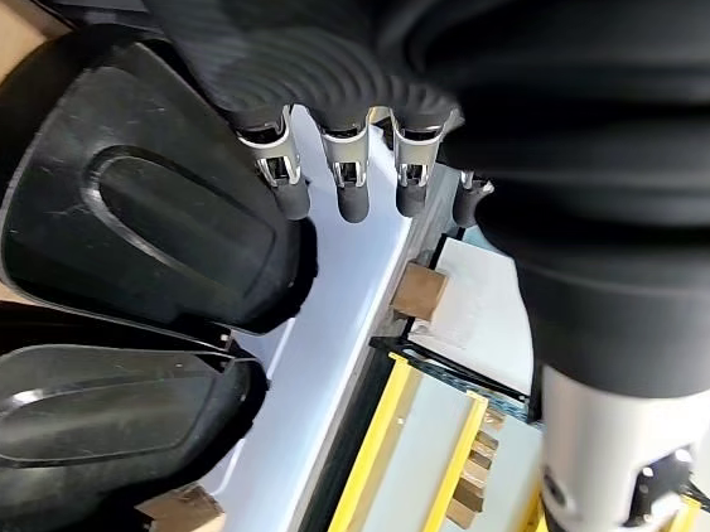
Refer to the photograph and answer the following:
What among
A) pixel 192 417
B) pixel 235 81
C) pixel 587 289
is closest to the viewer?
pixel 587 289

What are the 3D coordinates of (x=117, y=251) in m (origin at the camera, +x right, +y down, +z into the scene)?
(-0.154, -0.009, 0.268)

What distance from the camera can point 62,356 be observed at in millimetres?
259

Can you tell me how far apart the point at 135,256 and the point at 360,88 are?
9.82 inches

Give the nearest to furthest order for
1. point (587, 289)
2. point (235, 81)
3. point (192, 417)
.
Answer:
point (587, 289), point (235, 81), point (192, 417)

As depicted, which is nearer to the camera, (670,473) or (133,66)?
(670,473)

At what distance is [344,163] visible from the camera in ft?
0.520

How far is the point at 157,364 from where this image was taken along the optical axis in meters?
0.324

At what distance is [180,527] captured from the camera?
1.166 ft

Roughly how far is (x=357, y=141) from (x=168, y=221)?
0.198 m

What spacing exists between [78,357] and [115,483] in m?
0.129

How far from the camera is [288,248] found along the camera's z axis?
0.429 metres

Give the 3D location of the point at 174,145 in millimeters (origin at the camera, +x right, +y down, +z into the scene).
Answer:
(-121, -80, 282)

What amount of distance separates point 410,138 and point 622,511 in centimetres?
12.3

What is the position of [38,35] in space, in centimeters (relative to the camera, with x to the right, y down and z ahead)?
(-16.2, -11.7, 22.0)

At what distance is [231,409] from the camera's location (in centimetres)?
41.9

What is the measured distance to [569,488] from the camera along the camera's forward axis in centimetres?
6.9

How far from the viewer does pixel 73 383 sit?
27.0 cm

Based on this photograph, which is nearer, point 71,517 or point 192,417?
point 71,517

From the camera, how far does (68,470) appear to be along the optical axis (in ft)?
0.927

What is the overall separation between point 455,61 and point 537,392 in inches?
2.31

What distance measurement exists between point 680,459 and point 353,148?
0.129 m

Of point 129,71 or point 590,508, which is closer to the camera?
point 590,508
